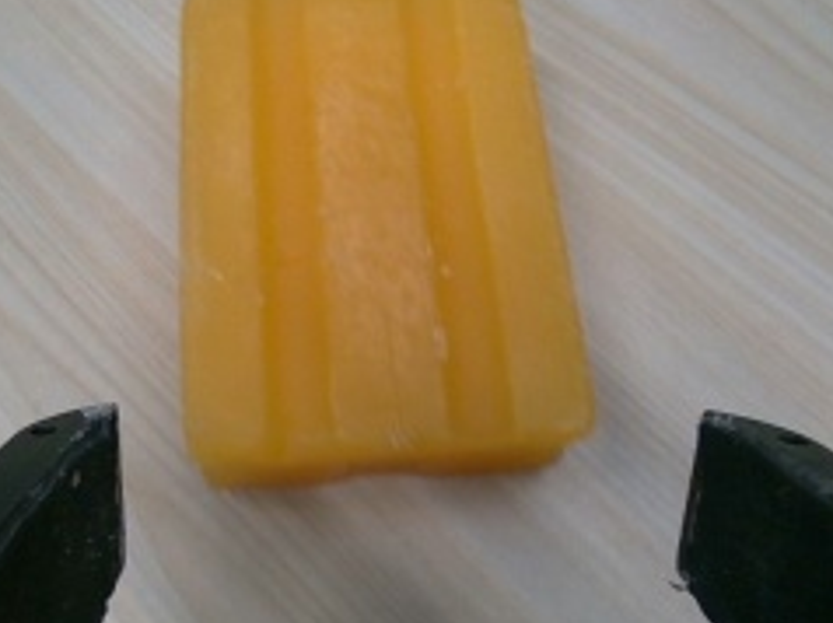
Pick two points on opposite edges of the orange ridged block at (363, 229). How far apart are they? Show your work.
Real size ≈ 7.0 cm
Endpoints: (183, 229), (561, 229)
Size in the image = 561 - 183 = 378 px
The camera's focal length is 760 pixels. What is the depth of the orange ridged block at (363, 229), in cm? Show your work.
Depth = focal length · real size / size in the image = 760 · 7.0 / 378 = 14.1 cm
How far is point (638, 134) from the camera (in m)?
0.18
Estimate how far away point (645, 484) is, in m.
0.16
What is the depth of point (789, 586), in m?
0.08
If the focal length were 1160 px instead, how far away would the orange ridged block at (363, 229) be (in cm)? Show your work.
Depth = focal length · real size / size in the image = 1160 · 7.0 / 378 = 21.5 cm
